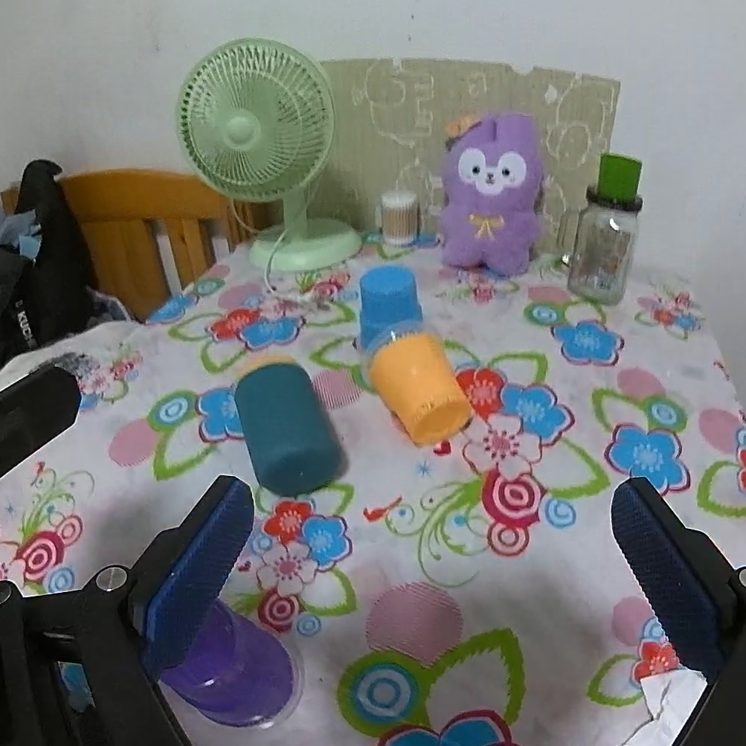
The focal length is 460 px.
Looking at the orange cup, how wide is it? Reply in plain English.

I'd put it at 59 millimeters.

Need to know how long the orange cup is before moving on. Reply in plain English.

I'd put the orange cup at 90 millimeters.

